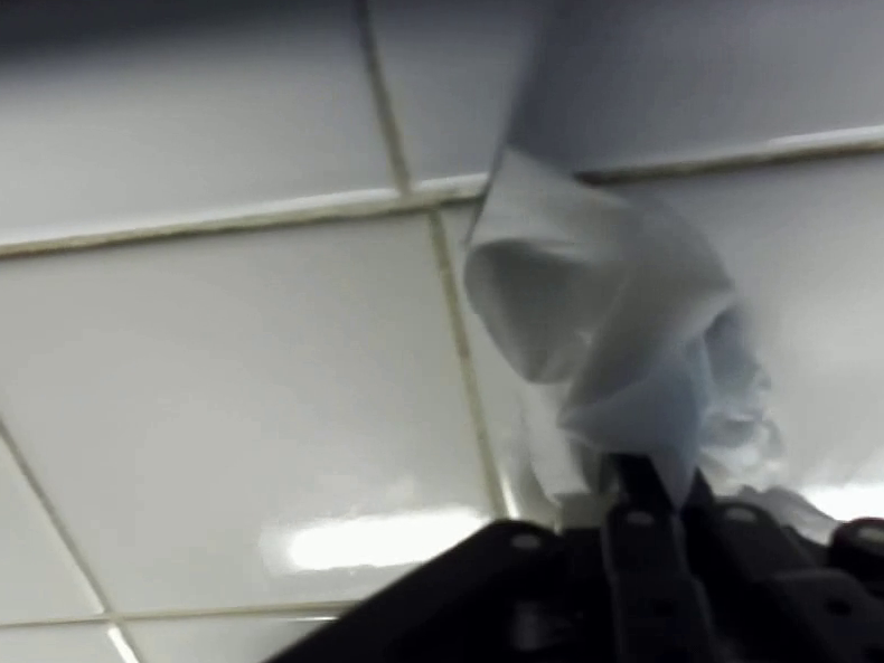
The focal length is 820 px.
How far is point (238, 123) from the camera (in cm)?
14.5
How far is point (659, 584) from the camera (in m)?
0.103
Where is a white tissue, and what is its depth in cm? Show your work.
Location: (595, 277)
Endpoints: (558, 172), (675, 501)
Size in the image = √((675 - 558)² + (501 - 172)²) = 349 px
Real size ≈ 6.1 cm
Distance from the camera = focal length · real size / size in the image = 820 · 6.1 / 349 = 14.3 cm
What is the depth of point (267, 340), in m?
0.171
